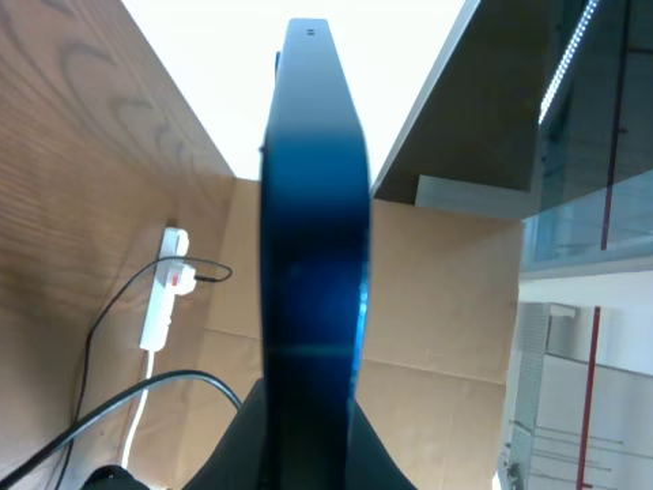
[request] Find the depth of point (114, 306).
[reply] 58.8 cm
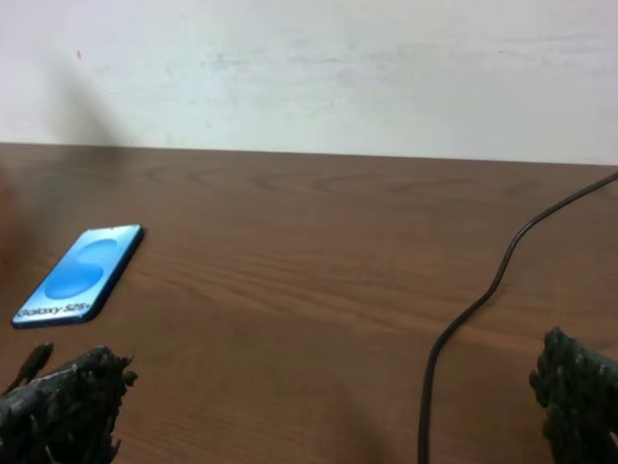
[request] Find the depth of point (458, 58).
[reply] 51.8 cm
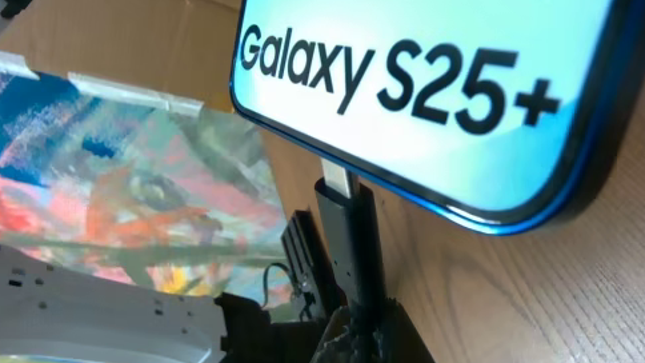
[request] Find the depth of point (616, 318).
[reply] 25.3 cm
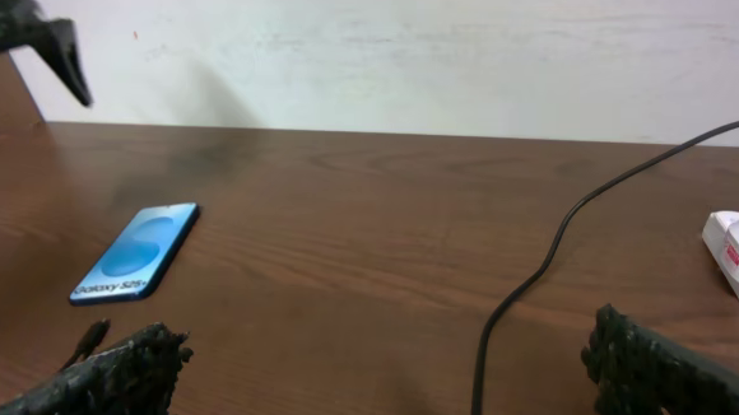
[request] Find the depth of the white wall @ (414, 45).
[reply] 56.5 cm
